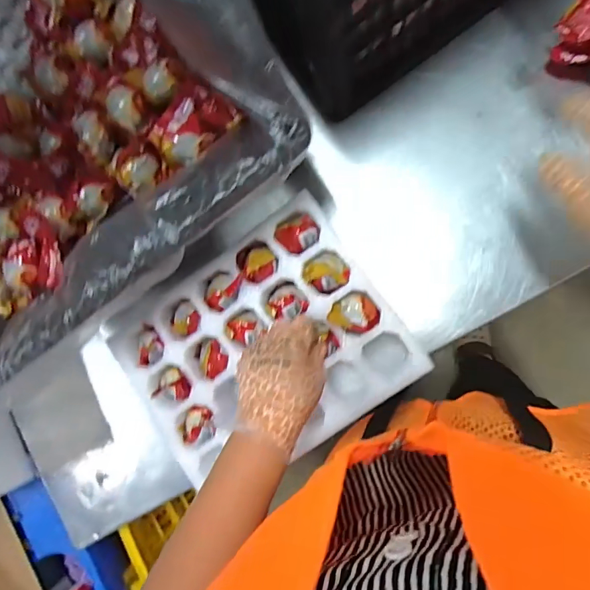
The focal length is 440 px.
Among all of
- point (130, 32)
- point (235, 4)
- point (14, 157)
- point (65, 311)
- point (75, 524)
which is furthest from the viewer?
point (75, 524)

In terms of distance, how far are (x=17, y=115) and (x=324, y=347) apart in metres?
0.458

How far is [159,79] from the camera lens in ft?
1.565

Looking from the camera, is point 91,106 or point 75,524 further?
point 75,524

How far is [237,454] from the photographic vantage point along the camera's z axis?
37.4 centimetres

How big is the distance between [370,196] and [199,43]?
11.67 inches

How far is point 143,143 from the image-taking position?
1.541 ft

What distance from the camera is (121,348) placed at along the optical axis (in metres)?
0.518

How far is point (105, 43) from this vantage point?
1.554 feet

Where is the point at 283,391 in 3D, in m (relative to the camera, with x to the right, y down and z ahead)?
(-0.011, 0.087, 0.395)

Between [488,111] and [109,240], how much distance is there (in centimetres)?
44.9

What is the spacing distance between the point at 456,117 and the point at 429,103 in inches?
1.44

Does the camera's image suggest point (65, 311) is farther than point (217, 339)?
No

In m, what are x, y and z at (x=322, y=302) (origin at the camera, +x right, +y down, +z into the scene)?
(0.030, 0.008, 0.467)

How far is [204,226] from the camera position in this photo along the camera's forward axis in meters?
0.406

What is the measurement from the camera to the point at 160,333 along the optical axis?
0.506 metres

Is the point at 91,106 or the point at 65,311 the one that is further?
the point at 91,106

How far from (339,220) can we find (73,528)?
1.826ft

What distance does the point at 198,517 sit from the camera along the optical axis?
1.175 ft

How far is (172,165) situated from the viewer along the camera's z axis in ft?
1.549

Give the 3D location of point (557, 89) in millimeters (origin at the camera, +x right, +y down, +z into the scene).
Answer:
(302, -236, 493)

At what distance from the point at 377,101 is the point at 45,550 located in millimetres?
784

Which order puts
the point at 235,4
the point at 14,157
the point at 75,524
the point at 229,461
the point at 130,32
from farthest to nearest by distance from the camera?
the point at 75,524 → the point at 14,157 → the point at 130,32 → the point at 229,461 → the point at 235,4
